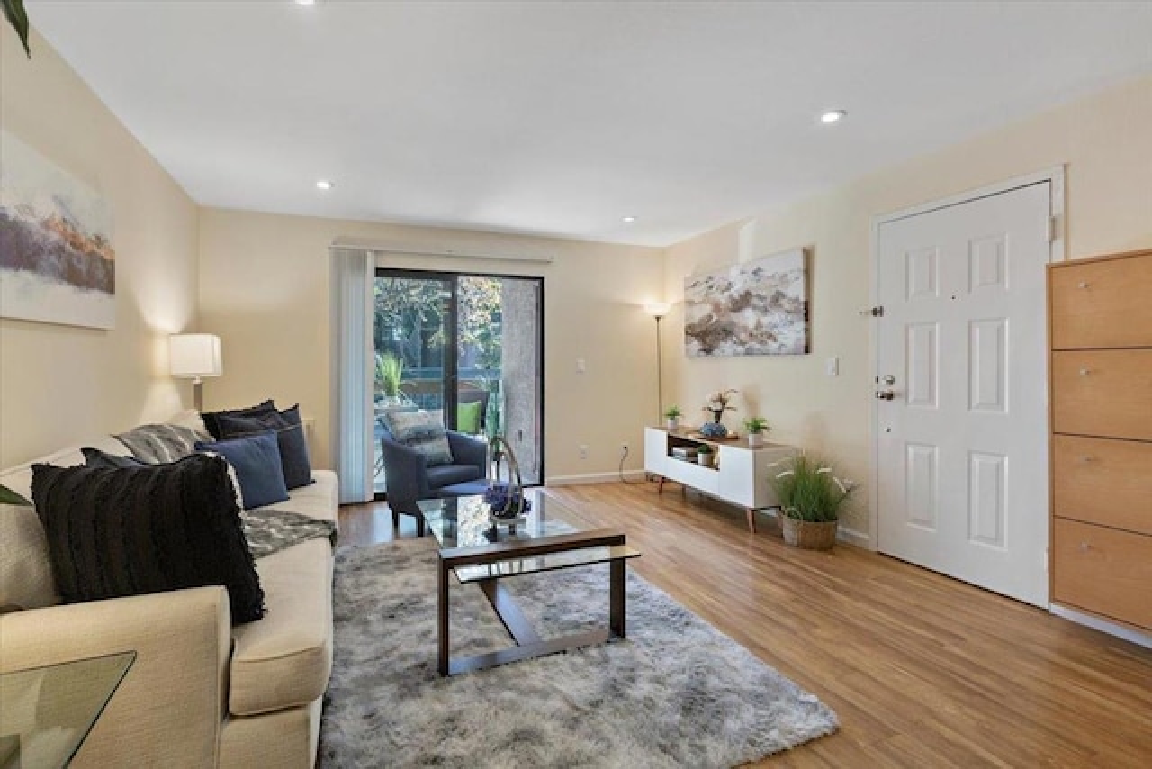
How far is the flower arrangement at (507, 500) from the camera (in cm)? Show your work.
Edges: (484, 500), (530, 500)
True span ≈ 21.9 cm
Apparent span = 530 − 484 = 46 px
Focal length ≈ 560 px
Distance = focal length × true span ÷ apparent span = 560 × 21.9 ÷ 46 = 266.6 cm
